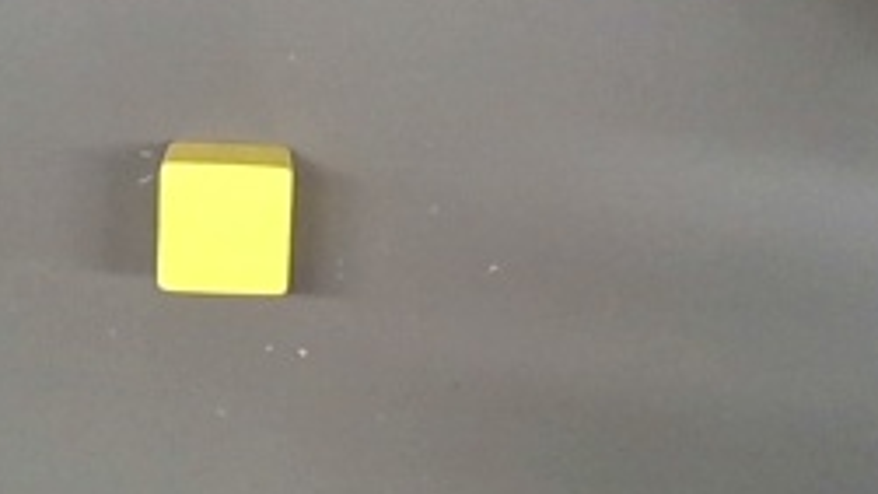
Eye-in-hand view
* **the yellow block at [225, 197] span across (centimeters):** 5
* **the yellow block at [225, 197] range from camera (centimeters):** 51
